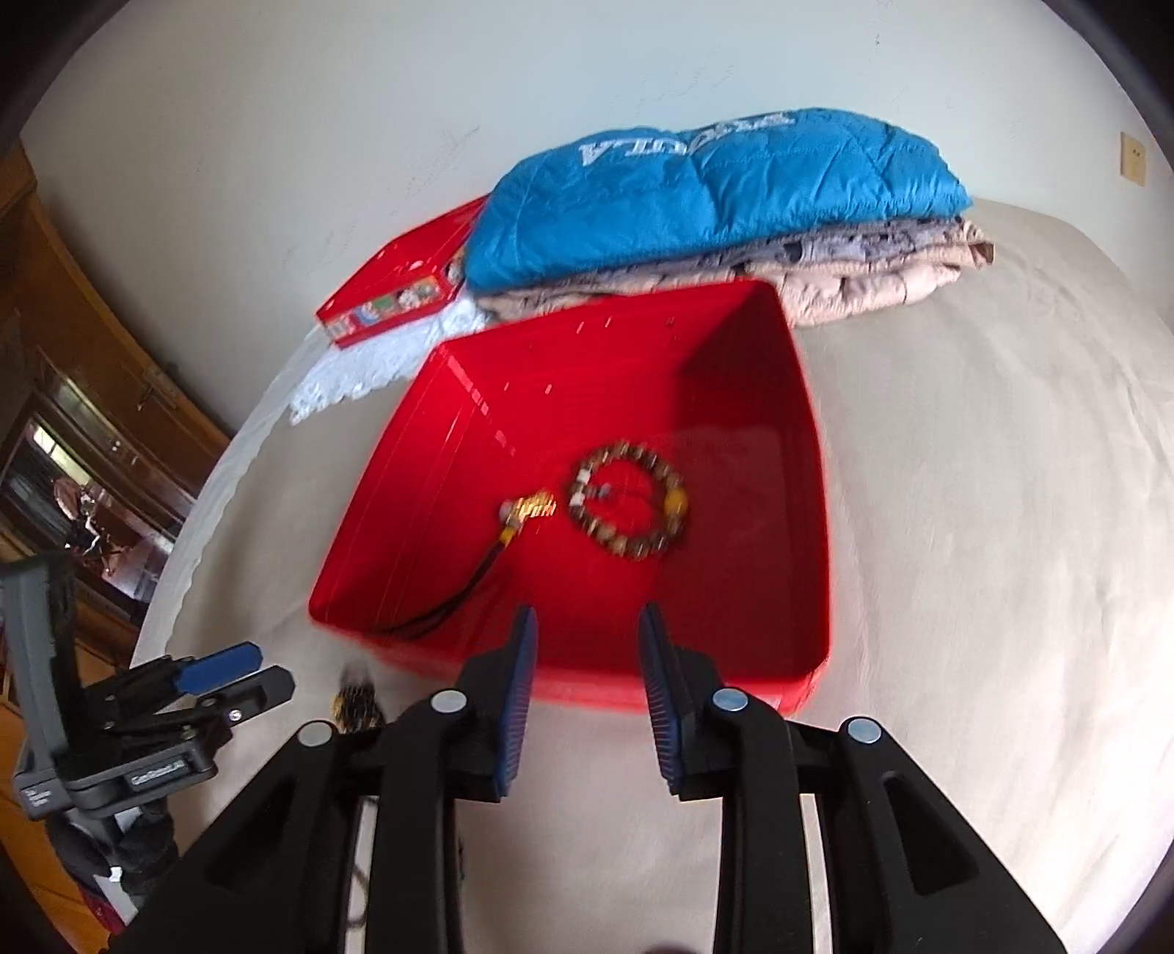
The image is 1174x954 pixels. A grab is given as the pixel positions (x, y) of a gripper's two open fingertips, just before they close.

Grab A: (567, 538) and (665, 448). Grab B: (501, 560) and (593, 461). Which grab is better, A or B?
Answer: A

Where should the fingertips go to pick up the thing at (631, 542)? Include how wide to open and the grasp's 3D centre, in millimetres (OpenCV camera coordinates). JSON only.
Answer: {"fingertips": [[579, 553], [671, 448]], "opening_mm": 84, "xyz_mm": [24, -1, 260]}

